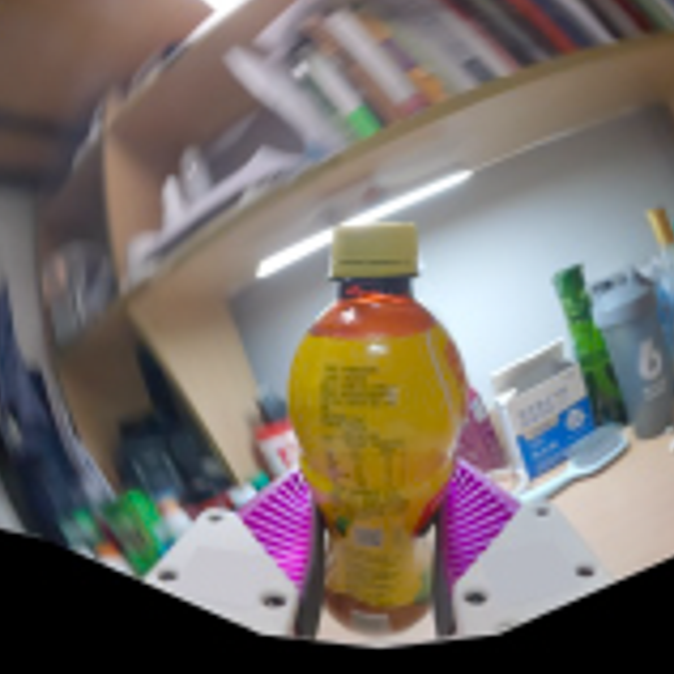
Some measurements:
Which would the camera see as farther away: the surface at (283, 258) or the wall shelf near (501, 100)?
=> surface at (283, 258)
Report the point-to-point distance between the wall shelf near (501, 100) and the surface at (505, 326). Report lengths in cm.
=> 46.4
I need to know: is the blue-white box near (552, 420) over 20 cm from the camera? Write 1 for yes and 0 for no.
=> 1
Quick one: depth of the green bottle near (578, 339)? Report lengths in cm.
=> 44.9
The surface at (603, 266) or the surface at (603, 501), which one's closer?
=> surface at (603, 501)
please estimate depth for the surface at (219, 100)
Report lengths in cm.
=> 61.0
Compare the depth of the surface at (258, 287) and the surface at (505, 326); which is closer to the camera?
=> surface at (505, 326)
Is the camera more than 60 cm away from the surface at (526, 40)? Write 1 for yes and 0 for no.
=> 0
